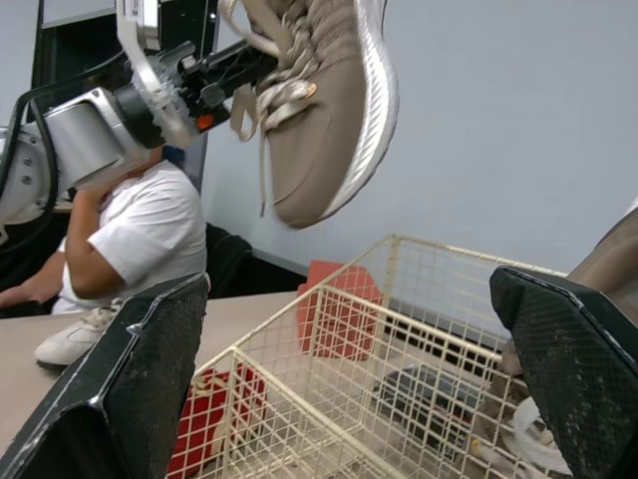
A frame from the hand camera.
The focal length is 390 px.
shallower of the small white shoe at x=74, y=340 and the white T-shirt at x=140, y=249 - The small white shoe.
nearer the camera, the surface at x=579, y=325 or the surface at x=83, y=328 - The surface at x=579, y=325.
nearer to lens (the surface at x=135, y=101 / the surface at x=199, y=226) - The surface at x=135, y=101.
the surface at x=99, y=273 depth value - 845mm.
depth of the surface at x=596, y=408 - 65mm.
